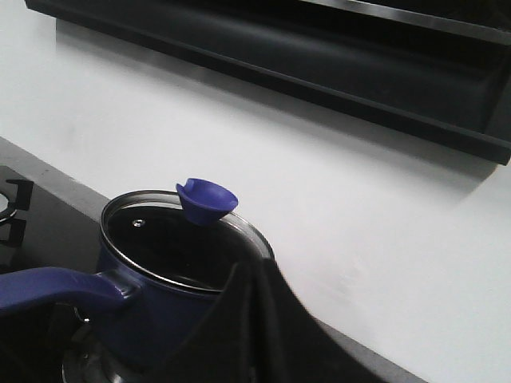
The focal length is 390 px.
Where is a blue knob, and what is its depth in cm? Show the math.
Pixel: (206, 199)
Opposite edges: (197, 178), (217, 220)
Size in the image = sqrt((217 - 197)**2 + (220 - 178)**2) = 47 px
Physical size ~ 4.9 cm
Depth = focal length * physical size / size in the image = 390 * 4.9 / 47 = 40.7 cm
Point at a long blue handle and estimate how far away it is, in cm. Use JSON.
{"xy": [57, 289], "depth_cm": 24.7}
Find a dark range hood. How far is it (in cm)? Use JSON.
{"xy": [319, 64], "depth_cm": 52.9}
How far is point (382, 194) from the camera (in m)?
0.55
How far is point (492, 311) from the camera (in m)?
0.51
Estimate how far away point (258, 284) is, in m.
0.10
